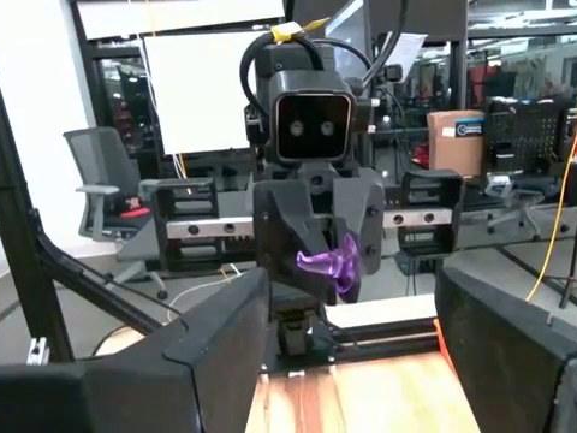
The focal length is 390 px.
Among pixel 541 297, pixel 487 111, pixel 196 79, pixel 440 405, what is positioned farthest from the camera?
pixel 196 79

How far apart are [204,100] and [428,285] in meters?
2.091

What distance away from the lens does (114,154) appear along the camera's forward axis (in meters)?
2.827

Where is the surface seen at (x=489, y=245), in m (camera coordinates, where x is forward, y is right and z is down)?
(3.052, 1.653, 0.242)

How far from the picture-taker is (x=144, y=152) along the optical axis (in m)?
3.343

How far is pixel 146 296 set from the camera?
2.661 m

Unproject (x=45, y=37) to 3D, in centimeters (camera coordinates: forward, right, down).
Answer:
(302.0, -180.2, -132.7)

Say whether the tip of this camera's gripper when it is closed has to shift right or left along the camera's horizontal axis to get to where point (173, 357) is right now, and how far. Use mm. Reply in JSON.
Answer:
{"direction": "left", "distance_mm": 37}

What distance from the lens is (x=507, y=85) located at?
3.373m

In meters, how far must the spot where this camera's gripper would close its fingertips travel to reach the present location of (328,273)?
0.057

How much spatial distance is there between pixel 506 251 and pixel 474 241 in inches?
11.52

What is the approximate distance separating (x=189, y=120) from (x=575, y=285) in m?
2.911

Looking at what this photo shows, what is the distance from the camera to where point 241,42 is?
2.913m

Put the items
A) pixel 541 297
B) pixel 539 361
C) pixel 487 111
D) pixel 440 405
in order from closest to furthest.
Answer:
pixel 539 361
pixel 440 405
pixel 487 111
pixel 541 297

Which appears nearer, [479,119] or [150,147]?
[479,119]

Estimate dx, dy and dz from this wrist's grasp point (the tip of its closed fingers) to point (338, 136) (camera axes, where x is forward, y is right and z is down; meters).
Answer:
(0.123, 0.010, -0.066)

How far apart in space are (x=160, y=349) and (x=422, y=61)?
3.747 metres

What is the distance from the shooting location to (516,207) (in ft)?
10.860

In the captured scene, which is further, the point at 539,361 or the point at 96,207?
the point at 96,207

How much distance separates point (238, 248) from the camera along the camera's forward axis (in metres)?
0.232

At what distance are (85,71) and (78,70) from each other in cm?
5.8

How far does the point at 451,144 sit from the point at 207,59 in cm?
186.9

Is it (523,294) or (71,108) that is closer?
(523,294)

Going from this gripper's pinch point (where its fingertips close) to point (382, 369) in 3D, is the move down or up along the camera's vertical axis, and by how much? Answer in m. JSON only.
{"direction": "down", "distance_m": 0.225}

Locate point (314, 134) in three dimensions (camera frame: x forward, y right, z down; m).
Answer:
(0.230, 0.016, -0.049)

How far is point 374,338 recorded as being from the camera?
66.7cm

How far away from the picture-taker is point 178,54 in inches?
114.84
